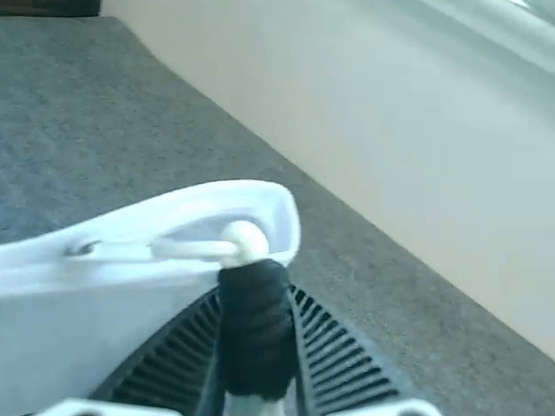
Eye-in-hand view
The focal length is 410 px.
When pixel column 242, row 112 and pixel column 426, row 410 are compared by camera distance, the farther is pixel column 242, row 112.
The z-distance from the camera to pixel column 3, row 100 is 0.451 m.
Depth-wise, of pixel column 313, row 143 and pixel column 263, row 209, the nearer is pixel column 263, row 209.
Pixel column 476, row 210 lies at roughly 0.460 m from the camera.
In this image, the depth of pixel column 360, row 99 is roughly 0.491 m.
